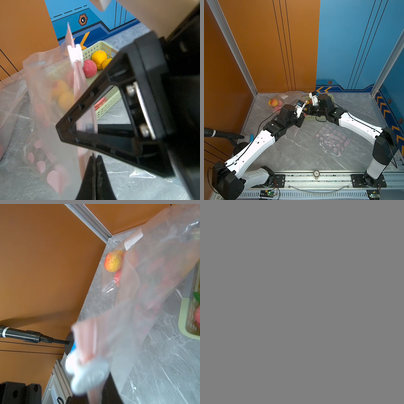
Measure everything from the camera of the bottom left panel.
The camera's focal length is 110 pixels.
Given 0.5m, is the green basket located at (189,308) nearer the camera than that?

Yep.

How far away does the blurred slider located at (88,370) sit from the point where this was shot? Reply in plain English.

0.078m.

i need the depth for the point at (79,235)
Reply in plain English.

0.572m.

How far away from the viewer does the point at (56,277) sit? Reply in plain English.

It's about 0.548m away.

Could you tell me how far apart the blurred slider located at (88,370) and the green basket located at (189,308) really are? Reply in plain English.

~0.219m

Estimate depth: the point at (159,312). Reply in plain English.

0.316m.

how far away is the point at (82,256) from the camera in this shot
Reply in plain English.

0.604m or so.

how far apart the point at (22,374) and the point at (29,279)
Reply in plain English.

Estimated: 0.445m.

